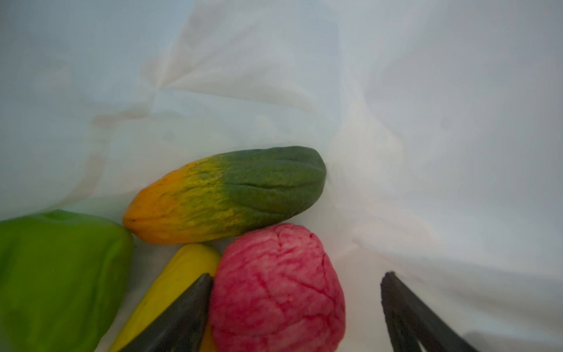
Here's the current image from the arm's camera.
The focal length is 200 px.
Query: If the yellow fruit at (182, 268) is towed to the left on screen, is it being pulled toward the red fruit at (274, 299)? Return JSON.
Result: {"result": "no"}
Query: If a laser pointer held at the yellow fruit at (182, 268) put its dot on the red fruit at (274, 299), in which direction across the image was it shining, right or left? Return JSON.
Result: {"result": "right"}
